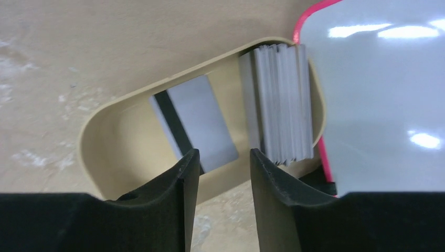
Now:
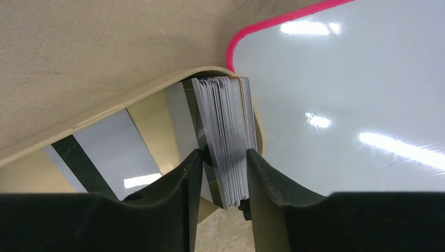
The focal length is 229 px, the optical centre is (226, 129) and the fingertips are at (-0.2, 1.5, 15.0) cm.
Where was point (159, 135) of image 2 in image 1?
[231, 100]
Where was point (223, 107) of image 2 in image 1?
[278, 70]
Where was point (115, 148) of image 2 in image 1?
[196, 106]
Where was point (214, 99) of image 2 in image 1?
[270, 62]
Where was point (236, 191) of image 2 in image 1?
[287, 149]
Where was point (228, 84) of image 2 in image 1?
[284, 49]
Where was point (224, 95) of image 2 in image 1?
[280, 58]
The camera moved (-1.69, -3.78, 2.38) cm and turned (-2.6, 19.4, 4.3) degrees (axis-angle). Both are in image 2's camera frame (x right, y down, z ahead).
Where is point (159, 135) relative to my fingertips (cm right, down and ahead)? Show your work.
Same point in image 1: (231, 100)
Lens distortion: small
Corrected for the turn = (231, 100) rotated by (2.6, -19.4, -4.3) degrees = (148, 90)
Shift in y = 90 - 135 = -45 px
Pixels from centre = 90 - 129 = -39 px
Depth = (focal length * move down - pixels from centre * move ahead) / shift = (229 * (-3.78) - (-39) * 2.38) / (-45) = (-865.62 - (-92.82)) / (-45) = -772.8 / (-45) = 17.2 cm
Right of the camera = (x - centre x) * depth / focal length = (159 - 226) * 17.2 / 229 = -5.0 cm
Down from the camera = (y - centre y) * depth / focal length = (135 - 129) * 17.2 / 229 = 0.5 cm
From the fingertips = (right, down, depth) - fingertips = (-5.0, 0.5, 17.2) - (-0.2, 1.5, 15.0) = (-4.8, -1.0, 2.2) cm
Between the fingers? no
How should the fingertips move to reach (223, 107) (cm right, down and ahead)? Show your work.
Same point in image 1: (278, 70)
Lens distortion: small
Corrected for the turn = (278, 70) rotated by (2.6, -19.4, -4.3) degrees = (195, 59)
Shift in y = 59 - 107 = -48 px
Pixels from centre = 59 - 129 = -70 px
Depth = (focal length * move down - pixels from centre * move ahead) / shift = (229 * (-3.78) - (-70) * 2.38) / (-48) = (-865.62 - (-166.6)) / (-48) = -699.02 / (-48) = 14.6 cm
Right of the camera = (x - centre x) * depth / focal length = (223 - 226) * 14.6 / 229 = -0.2 cm
Down from the camera = (y - centre y) * depth / focal length = (107 - 129) * 14.6 / 229 = -1.4 cm
From the fingertips = (right, down, depth) - fingertips = (-0.2, -1.4, 14.6) - (-0.2, 1.5, 15.0) = (0.0, -2.9, -0.4) cm
Between the fingers? no
